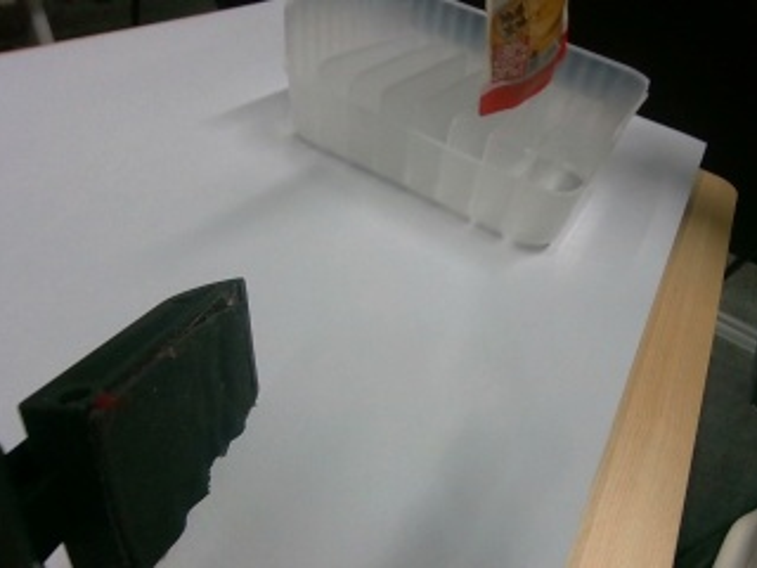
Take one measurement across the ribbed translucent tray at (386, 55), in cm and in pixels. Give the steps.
True span ≈ 25.0 cm
Edge pixels: (286, 40), (598, 164)
Apparent span = √((598 - 286)² + (164 - 40)²) = 336 px
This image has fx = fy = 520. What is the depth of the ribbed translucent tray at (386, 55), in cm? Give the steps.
Depth = focal length × true span / apparent span = 520 × 25.0 / 336 = 38.7 cm
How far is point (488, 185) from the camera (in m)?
0.320
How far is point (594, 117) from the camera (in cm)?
39.7
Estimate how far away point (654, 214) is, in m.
0.415
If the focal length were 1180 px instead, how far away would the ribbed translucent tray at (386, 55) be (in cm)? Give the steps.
Depth = focal length × true span / apparent span = 1180 × 25.0 / 336 = 87.8 cm
